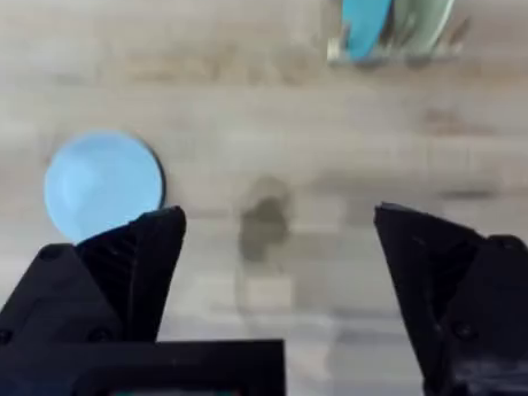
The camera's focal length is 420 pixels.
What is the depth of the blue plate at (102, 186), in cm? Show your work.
Physical size ≈ 11.8 cm
Edges: (45, 202), (158, 158)
Size in the image = √((158 - 45)² + (202 - 158)²) = 121 px
Distance = focal length × physical size / size in the image = 420 × 11.8 / 121 = 41.0 cm
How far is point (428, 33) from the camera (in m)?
0.34
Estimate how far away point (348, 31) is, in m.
0.38
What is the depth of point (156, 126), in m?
0.41
